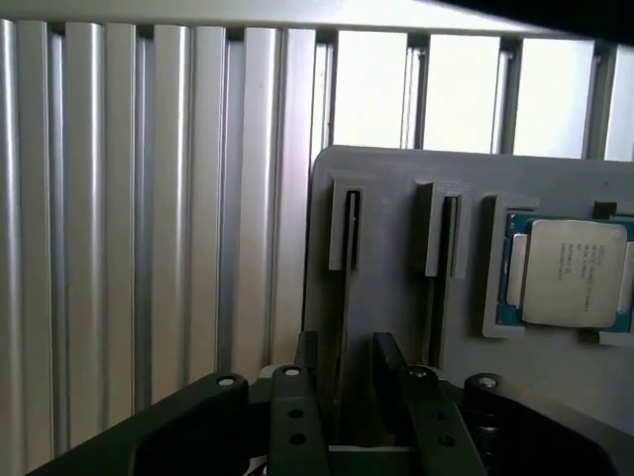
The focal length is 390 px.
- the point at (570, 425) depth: 8.1 centimetres
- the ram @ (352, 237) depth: 14.6 centimetres
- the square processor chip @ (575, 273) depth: 15.2 centimetres
